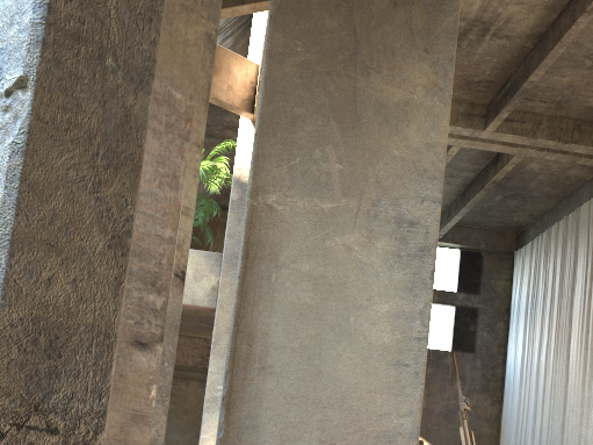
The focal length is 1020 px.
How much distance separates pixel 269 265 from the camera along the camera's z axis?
222 inches

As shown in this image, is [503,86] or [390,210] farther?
[503,86]

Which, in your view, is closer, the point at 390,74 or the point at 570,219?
the point at 390,74

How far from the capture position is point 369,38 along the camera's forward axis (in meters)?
6.03

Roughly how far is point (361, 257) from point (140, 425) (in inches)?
64.2

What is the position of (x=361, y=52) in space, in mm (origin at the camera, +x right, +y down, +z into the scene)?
(376, -965, 6001)

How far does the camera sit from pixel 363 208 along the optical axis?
5.78 meters

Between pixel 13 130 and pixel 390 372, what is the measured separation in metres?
3.84

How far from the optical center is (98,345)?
2.07m

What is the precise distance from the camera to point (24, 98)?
2.02m

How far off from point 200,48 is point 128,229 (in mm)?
3272

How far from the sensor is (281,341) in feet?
18.2

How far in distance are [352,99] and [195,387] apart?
23.3 meters

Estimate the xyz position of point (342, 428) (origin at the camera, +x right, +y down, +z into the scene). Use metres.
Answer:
(0.25, 1.12, 5.47)

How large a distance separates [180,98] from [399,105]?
1.40 metres

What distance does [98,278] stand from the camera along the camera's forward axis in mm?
2089

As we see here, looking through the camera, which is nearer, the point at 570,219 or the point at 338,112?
the point at 338,112

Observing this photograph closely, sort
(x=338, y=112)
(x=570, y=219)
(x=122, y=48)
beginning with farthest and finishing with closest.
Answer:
(x=570, y=219) > (x=338, y=112) > (x=122, y=48)

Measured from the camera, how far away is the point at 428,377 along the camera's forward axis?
96.6ft

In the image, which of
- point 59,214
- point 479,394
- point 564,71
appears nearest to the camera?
point 59,214

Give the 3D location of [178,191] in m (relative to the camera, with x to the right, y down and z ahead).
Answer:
(-0.58, -0.15, 5.11)

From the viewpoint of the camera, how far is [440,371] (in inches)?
1162

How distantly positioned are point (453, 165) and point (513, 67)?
598 centimetres
